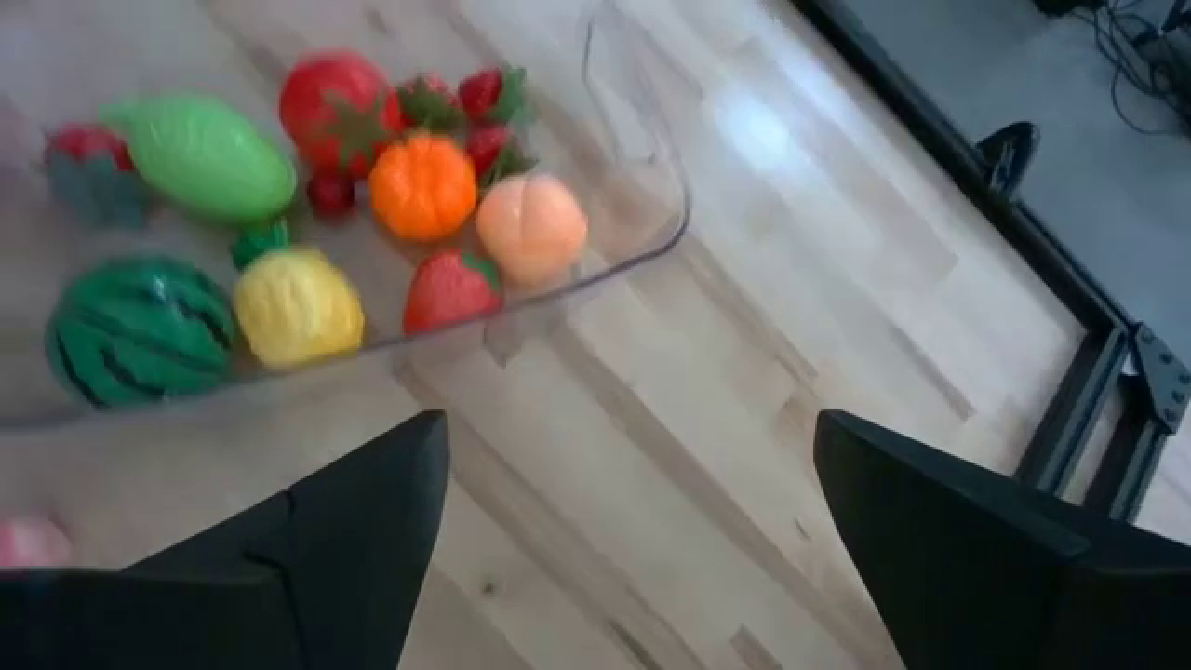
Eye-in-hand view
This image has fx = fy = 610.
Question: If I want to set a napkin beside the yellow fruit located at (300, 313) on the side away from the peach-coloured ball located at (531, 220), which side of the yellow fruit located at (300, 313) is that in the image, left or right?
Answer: Left.

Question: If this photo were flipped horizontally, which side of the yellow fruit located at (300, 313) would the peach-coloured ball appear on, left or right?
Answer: Left.

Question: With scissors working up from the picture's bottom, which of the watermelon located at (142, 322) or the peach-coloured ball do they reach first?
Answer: The watermelon.

